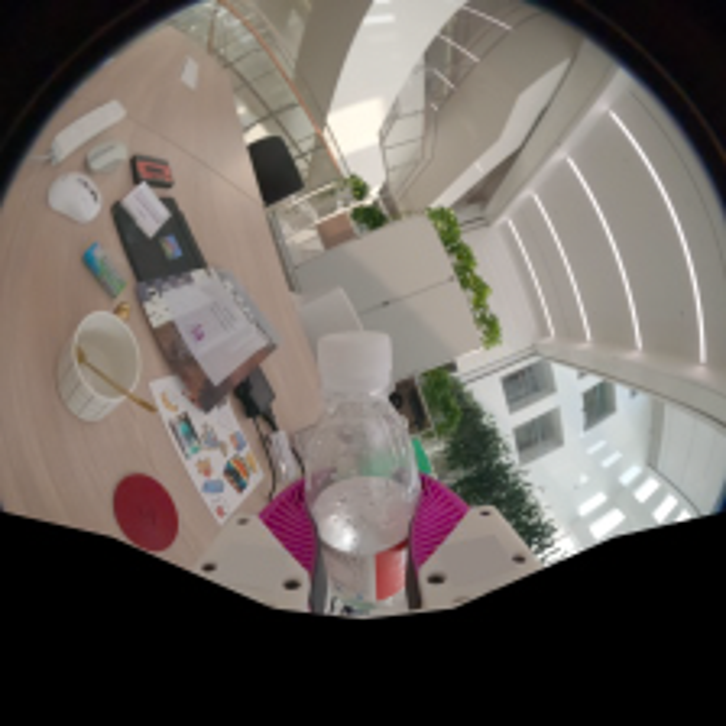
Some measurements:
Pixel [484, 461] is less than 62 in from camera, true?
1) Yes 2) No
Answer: 2
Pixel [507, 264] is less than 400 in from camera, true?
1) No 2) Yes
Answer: 2
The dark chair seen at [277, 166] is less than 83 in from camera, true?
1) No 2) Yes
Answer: 2
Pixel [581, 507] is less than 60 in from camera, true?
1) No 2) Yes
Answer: 1
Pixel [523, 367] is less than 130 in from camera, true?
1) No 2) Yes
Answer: 1
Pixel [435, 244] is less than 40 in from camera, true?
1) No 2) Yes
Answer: 1
